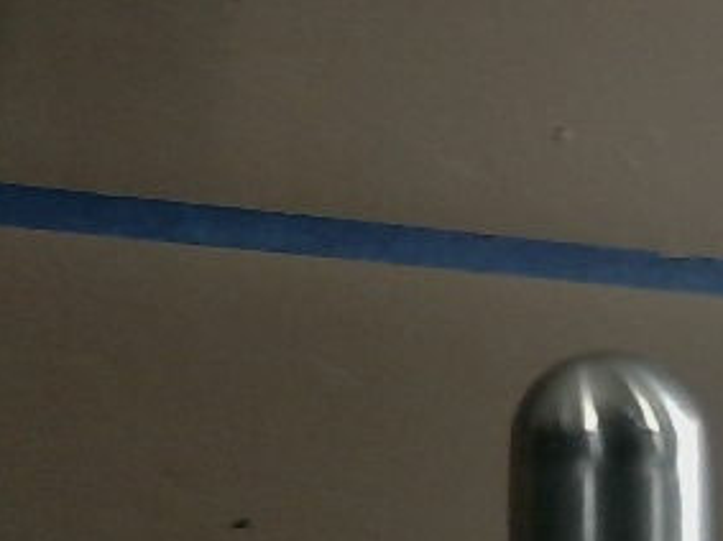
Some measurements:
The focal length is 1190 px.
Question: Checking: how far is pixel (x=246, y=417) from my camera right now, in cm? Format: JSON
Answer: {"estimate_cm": 28.1}

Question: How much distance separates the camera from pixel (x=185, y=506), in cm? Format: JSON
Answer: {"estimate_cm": 27.7}

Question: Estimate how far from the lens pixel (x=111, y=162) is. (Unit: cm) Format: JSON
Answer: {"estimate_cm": 28.7}

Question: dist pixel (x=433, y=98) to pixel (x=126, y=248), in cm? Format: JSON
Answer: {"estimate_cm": 8.1}

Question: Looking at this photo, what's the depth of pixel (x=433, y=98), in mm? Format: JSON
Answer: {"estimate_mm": 294}

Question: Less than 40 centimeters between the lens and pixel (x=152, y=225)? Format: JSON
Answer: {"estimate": true}

